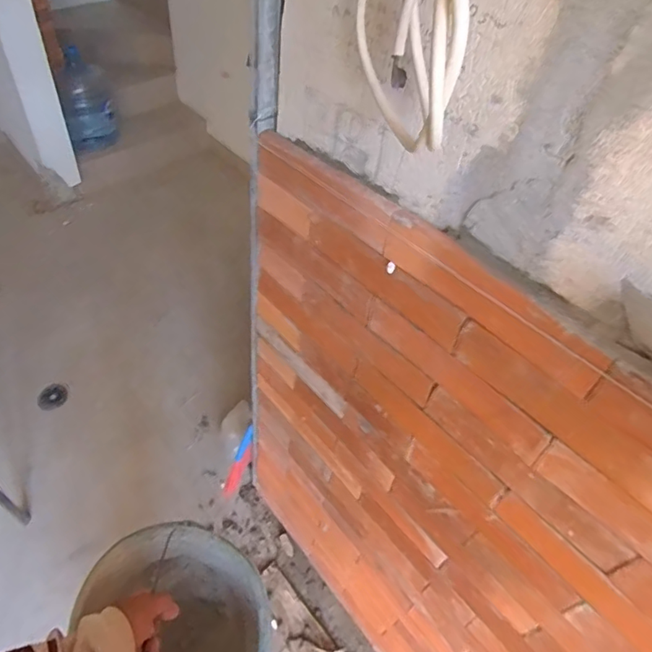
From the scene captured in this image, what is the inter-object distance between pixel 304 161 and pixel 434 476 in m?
0.473

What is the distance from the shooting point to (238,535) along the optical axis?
1.453 metres

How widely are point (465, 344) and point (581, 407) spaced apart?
4.84 inches

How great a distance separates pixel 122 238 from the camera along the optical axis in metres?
1.982

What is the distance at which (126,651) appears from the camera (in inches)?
20.75

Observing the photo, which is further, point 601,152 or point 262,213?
point 262,213

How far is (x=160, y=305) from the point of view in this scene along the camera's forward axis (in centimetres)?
193.2

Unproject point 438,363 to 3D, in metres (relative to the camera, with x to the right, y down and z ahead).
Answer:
(0.129, 0.039, 0.629)

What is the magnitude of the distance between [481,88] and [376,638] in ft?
4.222

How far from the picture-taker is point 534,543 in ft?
2.155

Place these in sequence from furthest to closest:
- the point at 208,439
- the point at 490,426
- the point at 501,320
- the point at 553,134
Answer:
the point at 208,439, the point at 490,426, the point at 501,320, the point at 553,134

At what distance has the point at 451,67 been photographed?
30.2 centimetres

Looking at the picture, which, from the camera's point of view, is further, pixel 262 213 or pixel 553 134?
pixel 262 213

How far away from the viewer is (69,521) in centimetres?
142.0

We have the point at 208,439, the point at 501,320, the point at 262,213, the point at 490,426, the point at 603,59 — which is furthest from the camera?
the point at 208,439

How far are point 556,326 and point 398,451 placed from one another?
39.5 cm

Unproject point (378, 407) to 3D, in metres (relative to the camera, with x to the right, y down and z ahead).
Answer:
(0.073, 0.115, 0.781)

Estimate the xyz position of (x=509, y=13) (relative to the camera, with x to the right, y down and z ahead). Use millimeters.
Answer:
(138, -238, 371)

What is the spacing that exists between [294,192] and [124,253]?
156.6cm

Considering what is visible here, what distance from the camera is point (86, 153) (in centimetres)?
230.4

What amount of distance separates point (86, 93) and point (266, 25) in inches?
81.02

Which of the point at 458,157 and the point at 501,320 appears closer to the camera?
the point at 458,157

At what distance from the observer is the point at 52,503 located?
4.646 ft
